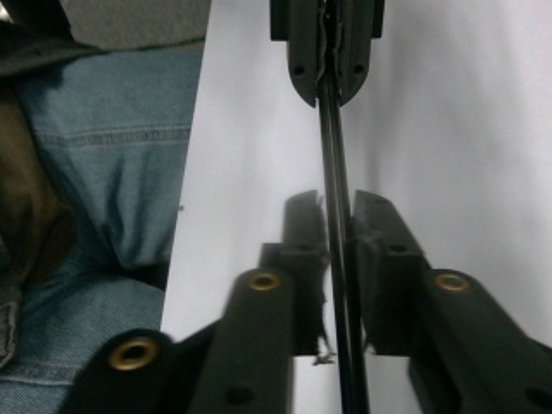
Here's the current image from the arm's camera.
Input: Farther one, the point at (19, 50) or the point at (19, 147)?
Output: The point at (19, 50).
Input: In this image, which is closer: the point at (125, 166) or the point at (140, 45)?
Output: The point at (125, 166).
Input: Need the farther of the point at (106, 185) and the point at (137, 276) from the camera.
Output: The point at (137, 276).
